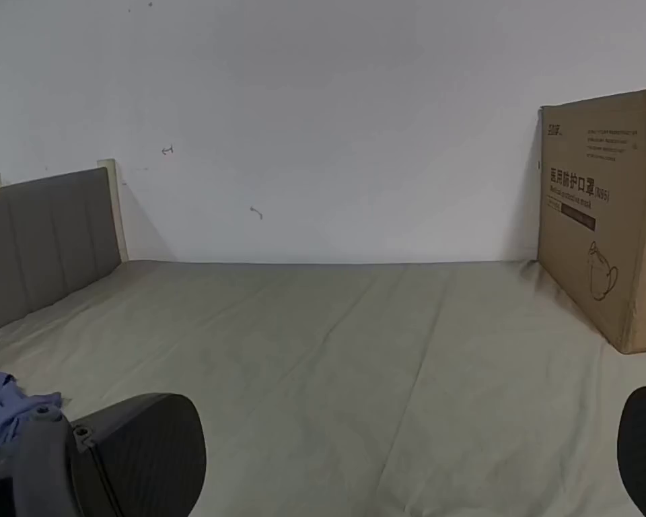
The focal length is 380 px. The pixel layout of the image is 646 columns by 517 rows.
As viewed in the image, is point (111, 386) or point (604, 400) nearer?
point (604, 400)

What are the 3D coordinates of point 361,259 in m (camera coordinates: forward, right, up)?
(1.229, 0.123, -0.004)

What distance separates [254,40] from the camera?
1.09 metres

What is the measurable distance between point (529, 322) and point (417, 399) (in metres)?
0.35

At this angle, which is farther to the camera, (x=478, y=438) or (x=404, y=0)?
(x=404, y=0)

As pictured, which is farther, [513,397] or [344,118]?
[344,118]

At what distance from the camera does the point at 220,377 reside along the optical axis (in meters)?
0.67

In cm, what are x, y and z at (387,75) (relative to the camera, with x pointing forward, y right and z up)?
(103.4, 17.6, 53.9)

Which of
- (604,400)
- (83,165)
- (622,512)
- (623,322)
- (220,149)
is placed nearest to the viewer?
(622,512)

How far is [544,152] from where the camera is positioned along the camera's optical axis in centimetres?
96.4

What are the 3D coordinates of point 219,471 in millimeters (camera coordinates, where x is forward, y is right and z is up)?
(457, -149, -279)

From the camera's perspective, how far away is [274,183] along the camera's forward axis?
3.981 feet

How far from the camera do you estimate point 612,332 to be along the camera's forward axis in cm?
59.6

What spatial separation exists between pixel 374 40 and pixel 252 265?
80.1cm

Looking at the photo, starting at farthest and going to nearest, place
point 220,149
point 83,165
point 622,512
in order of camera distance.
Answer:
point 83,165 → point 220,149 → point 622,512

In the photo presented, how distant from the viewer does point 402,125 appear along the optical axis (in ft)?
3.52

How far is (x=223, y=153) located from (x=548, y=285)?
3.504 feet

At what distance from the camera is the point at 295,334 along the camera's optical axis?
802 mm

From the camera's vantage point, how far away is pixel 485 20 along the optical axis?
909 mm

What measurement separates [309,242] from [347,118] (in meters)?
0.41

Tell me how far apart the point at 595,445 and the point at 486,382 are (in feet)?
0.70

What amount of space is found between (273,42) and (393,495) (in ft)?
3.90

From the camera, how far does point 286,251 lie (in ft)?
4.18
